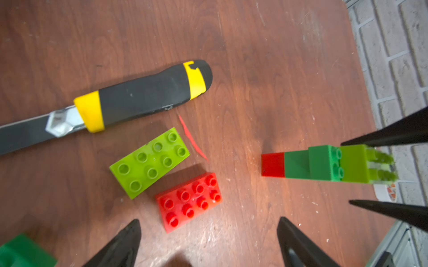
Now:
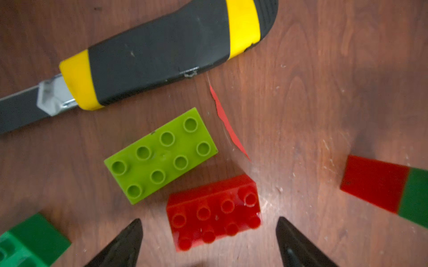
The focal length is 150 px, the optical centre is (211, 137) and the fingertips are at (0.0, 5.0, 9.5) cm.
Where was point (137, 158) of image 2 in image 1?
[138, 161]
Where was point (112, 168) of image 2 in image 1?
[118, 170]
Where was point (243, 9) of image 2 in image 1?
[195, 75]
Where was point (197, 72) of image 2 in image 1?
[172, 107]
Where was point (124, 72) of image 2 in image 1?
[125, 106]
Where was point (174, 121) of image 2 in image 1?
[162, 135]
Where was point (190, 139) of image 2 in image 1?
[173, 146]
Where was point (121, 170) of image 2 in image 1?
[125, 171]
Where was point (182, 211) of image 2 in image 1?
[171, 197]
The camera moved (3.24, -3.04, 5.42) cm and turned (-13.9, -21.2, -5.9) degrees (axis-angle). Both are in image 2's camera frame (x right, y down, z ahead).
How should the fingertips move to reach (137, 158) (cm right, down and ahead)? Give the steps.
Same point in image 1: (138, 161)
Lens distortion: small
With the camera's turn undone = (138, 161) rotated by (13.9, 21.2, 5.9) degrees = (199, 119)
Shift in x = 199 - 137 = 62 px
Pixels from centre = 199 - 211 = -12 px
Depth = (focal length * move right - pixels from centre * move ahead) / shift = (150 * 3.24 - (-12) * 5.42) / 62 = (486 - (-65.04)) / 62 = 551.04 / 62 = 8.9 cm
Right of the camera = (x - centre x) * depth / focal length = (137 - 211) * 8.9 / 150 = -4.4 cm
Down from the camera = (y - centre y) * depth / focal length = (158 - 137) * 8.9 / 150 = 1.2 cm
Offset = (right, down, depth) - fingertips = (-4.4, 1.2, 8.9) - (0.0, 5.0, 9.5) = (-4.4, -3.8, -0.6) cm
Between the fingers? no
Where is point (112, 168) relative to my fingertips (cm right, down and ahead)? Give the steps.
Same point in image 1: (118, 170)
Lens distortion: small
With the camera's turn undone = (118, 170) rotated by (13.9, 21.2, 5.9) degrees = (183, 125)
Shift in x = 183 - 112 = 71 px
Pixels from centre = 183 - 211 = -28 px
Depth = (focal length * move right - pixels from centre * move ahead) / shift = (150 * 3.24 - (-28) * 5.42) / 71 = (486 - (-151.76)) / 71 = 637.76 / 71 = 9.0 cm
Right of the camera ~ -5.9 cm
Down from the camera ~ 1.7 cm
Offset = (right, down, depth) - fingertips = (-5.9, 1.7, 9.0) - (0.0, 5.0, 9.5) = (-5.9, -3.3, -0.5) cm
Between the fingers? no
